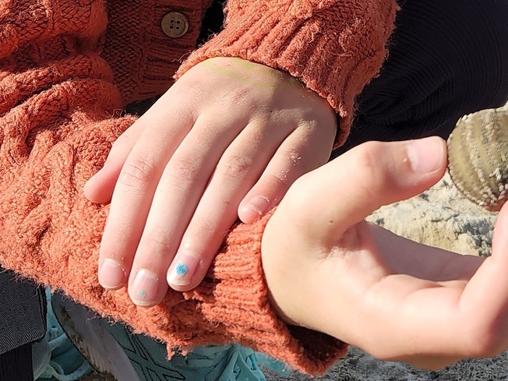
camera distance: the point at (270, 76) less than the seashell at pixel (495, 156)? no
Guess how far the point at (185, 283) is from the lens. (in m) 0.449 m
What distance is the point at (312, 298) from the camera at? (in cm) 41.1 cm
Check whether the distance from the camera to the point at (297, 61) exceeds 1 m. no
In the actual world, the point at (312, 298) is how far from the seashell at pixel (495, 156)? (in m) 0.090 m
